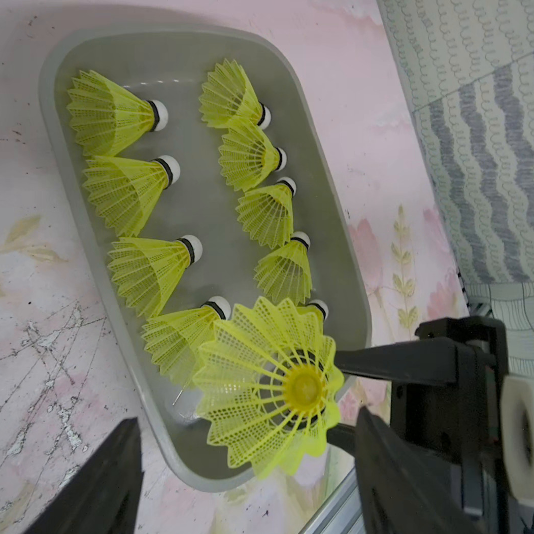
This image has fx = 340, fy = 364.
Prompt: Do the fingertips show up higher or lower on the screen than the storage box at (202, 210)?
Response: The fingertips are lower in the camera image.

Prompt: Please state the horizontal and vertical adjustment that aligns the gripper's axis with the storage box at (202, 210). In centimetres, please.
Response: The in-plane displacement from the gripper axis to the storage box at (202, 210) amounts to 4.8cm to the left and 4.1cm down.

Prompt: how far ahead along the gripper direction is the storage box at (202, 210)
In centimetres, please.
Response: Along the gripper's pointing direction, the storage box at (202, 210) lies ahead of the fingertips by 26.3cm.

